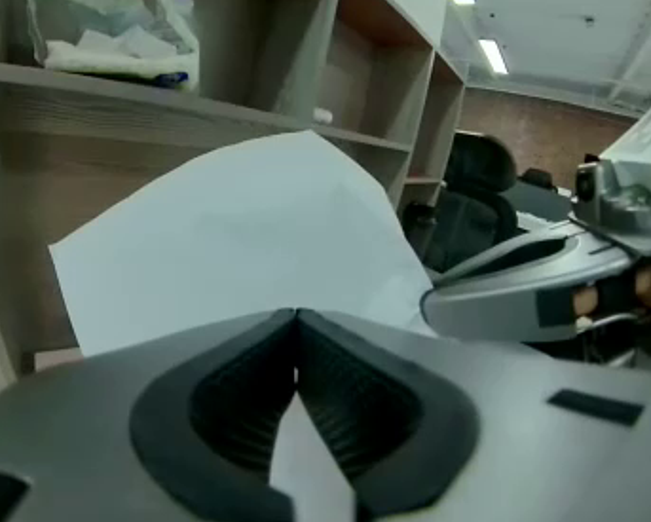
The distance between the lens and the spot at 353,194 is 6 inches.
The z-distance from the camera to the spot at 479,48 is 125 inches.
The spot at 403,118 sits 21 inches from the camera.
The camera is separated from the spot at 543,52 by 107 inches.
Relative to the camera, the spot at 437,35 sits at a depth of 26 inches.
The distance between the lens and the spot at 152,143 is 11 inches.
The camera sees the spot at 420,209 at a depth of 27 inches.
